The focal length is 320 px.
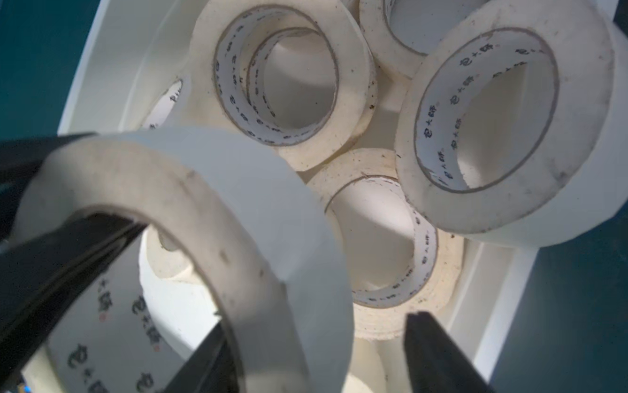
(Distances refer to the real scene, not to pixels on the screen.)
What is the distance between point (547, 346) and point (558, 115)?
0.613ft

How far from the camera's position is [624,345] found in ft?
0.742

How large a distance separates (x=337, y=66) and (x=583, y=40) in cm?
11.8

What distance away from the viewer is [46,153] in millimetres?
101

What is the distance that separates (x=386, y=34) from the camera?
0.231 m

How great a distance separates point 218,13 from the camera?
7.49 inches

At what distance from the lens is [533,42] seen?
0.149 m

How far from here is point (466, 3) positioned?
245 millimetres

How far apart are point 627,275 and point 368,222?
181 millimetres

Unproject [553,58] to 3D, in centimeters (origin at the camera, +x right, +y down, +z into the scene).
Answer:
(10.3, -5.6, 13.2)

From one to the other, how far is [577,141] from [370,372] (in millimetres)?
187

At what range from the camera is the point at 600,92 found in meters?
0.115

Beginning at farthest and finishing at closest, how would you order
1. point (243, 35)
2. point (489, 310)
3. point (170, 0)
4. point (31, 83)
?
point (31, 83)
point (170, 0)
point (243, 35)
point (489, 310)

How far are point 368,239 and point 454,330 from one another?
0.307 feet

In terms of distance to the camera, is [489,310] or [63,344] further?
[489,310]

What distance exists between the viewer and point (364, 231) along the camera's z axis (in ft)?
0.894

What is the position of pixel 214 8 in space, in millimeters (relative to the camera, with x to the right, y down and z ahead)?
(-63, -110, 190)

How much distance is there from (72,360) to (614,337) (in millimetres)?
316

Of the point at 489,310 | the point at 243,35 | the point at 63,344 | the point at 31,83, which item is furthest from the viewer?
the point at 31,83

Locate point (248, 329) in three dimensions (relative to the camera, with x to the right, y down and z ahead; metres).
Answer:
(-0.016, 0.030, 0.080)

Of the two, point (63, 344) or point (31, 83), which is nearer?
point (63, 344)

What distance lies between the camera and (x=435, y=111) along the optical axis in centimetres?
19.9

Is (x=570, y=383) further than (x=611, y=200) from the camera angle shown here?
Yes
